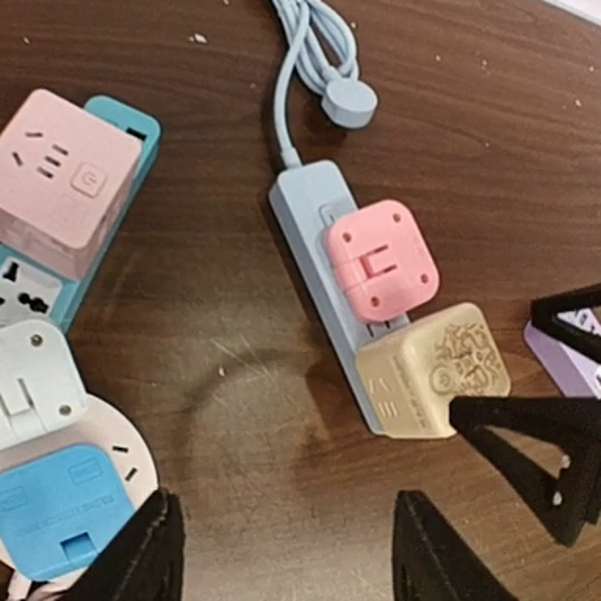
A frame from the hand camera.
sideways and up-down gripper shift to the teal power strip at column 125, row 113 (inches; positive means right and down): (-3.8, -1.3)
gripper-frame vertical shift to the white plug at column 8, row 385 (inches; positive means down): 2.2
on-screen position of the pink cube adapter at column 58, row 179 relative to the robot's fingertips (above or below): above
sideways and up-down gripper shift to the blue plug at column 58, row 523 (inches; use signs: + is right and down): (-4.1, 4.4)
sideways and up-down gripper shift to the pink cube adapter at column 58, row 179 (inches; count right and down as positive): (-3.8, -1.0)
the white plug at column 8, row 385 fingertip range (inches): 6.6
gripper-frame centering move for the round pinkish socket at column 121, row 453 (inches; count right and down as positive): (-3.2, 4.2)
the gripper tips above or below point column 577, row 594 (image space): above
